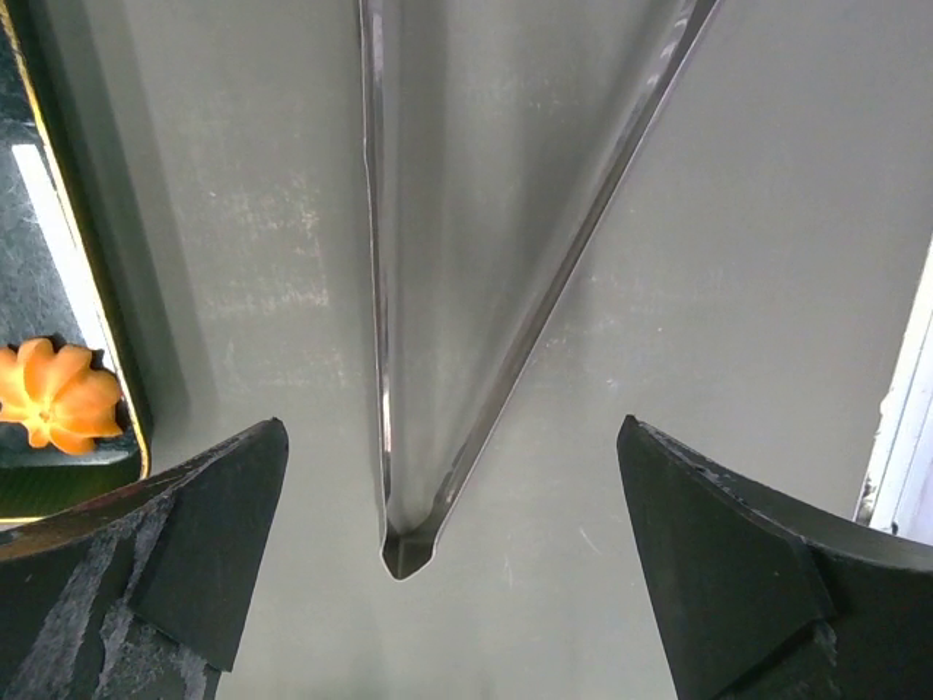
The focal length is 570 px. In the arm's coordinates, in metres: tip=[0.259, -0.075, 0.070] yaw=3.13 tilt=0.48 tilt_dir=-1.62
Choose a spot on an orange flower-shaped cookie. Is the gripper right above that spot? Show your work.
Orange flower-shaped cookie: pixel (63, 400)
Spot straight below the gripper: (450, 345)
Error right in the image ≈ -0.132 m
Error up in the image ≈ -0.015 m
Image right, in the arm's axes = (cos(yaw), sin(yaw)) = (cos(3.13), sin(3.13)) = (-1.000, 0.012)
Image up, in the arm's axes = (-sin(yaw), cos(yaw)) = (-0.012, -1.000)
Move = error right × image right + error up × image up = -0.132 × (-1.000, 0.012) + (-0.015) × (-0.012, -1.000) = (0.132, 0.013) m
New position = tip + move = (0.259, -0.075) + (0.132, 0.013) = (0.391, -0.062) m
Length of the move = √(0.132² + 0.013²) = 0.133 m
Lined up (within 0.02 m)? 0.133 ≥ 0.02, so no
